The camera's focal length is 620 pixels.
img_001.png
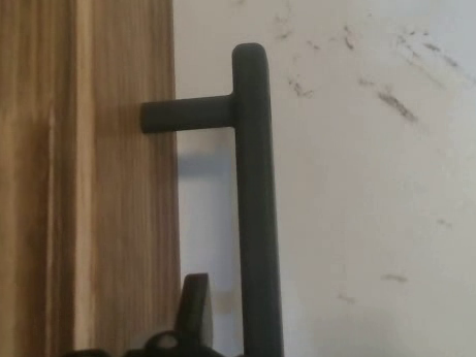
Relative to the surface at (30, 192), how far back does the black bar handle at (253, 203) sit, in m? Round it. 0.05
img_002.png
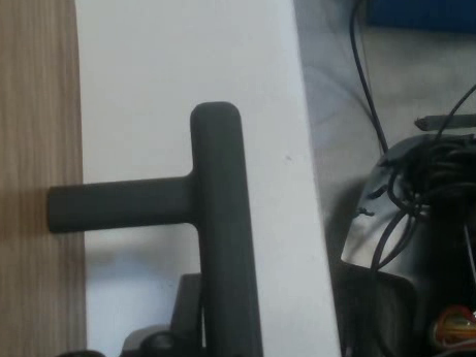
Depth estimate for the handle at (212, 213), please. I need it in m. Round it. 0.16
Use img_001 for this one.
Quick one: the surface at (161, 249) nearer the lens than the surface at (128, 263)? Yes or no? No
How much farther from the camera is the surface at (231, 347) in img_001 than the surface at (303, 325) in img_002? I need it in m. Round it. 0.07
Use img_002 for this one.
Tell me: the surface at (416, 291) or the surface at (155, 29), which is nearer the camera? surface at (155, 29)
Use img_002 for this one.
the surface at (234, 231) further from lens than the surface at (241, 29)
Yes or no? No
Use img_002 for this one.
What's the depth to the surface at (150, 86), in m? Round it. 0.26
